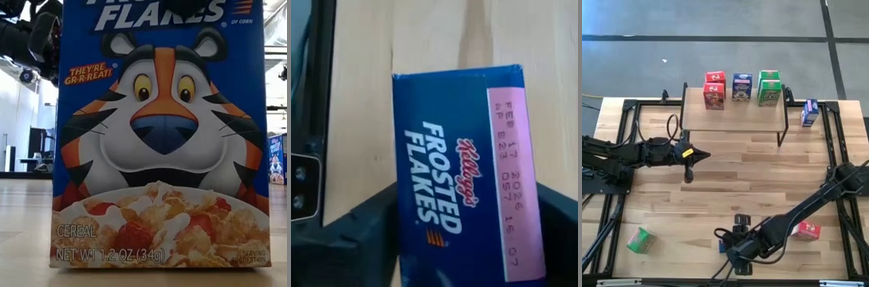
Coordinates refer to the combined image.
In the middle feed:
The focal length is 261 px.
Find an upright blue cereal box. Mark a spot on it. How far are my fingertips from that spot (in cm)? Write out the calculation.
Where the fingertips would meet: pixel (465, 187), depth ≈ 10.9 cm
Upright blue cereal box: pixel (459, 168), depth ≈ 7.1 cm
Ahead = object depth - fingertip depth = 7.1 - 10.9 = -3.8 cm
Right of the fingertips ≈ -0.5 cm
Down from the fingertips ≈ -1.2 cm
Straight-line distance = sqrt(ahead^2 + right^2 + down^2) = sqrt((-3.8)^2 + (-0.5)^2 + (-1.2)^2) = 4.0 cm
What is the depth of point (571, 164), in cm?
19.2
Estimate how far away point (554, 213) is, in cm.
7.6
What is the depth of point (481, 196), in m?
0.069
